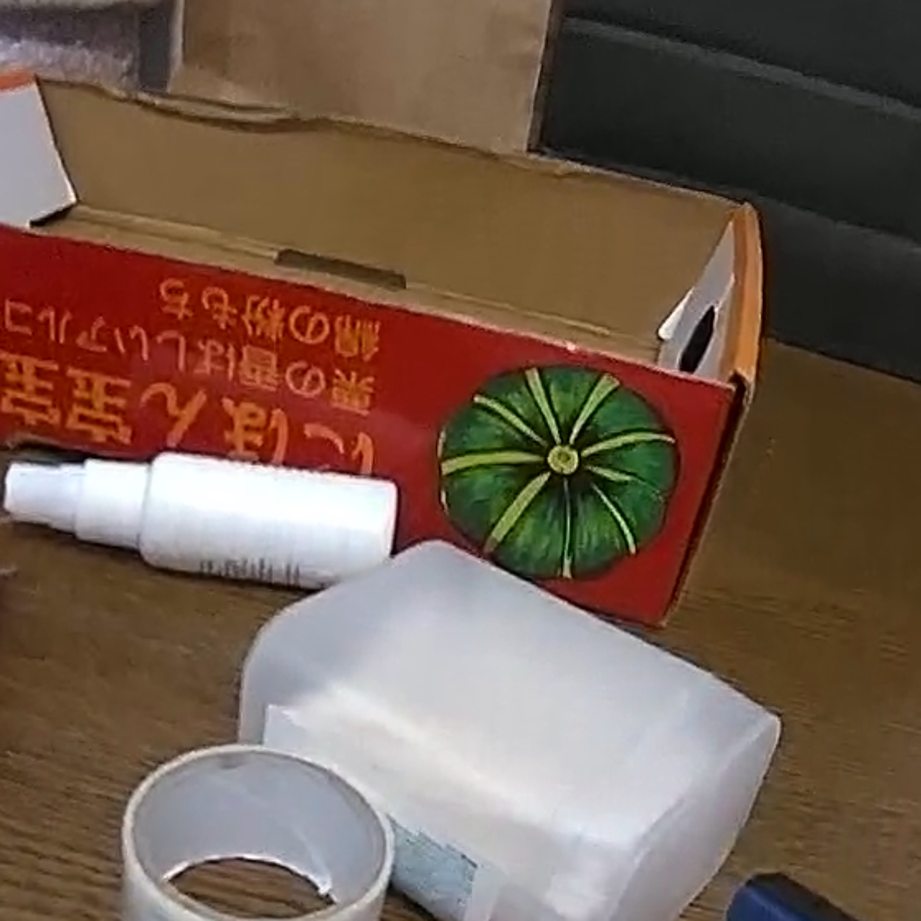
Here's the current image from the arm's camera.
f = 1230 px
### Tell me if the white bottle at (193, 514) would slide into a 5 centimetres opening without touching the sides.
yep

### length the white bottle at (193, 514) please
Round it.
10 centimetres

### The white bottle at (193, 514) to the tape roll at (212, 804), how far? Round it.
10 centimetres

